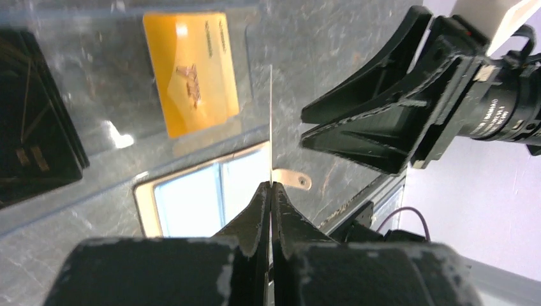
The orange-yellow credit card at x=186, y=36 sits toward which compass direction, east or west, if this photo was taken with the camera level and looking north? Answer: west
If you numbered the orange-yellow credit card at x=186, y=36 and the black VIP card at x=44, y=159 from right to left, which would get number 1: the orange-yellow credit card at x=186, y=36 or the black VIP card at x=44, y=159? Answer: the orange-yellow credit card
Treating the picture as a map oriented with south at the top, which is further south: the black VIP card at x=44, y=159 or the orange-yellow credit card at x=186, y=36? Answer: the orange-yellow credit card
